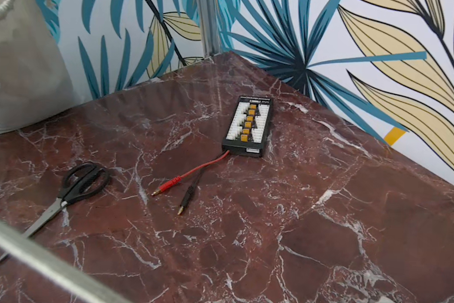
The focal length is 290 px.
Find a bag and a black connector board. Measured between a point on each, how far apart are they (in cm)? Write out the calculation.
Bag: at (2, 50), depth ≈ 35.7 cm
Black connector board: at (246, 137), depth ≈ 48.3 cm
Gap in the image plane ≈ 30.3 cm
Depth gap = 48.3 - 35.7 = 12.6 cm
Distance = √(gap in the image plane² + depth gap²) = √(30.3² + 12.6²) = 32.8 cm
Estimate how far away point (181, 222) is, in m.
0.395
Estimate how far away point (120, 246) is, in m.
0.373
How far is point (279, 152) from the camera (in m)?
0.487
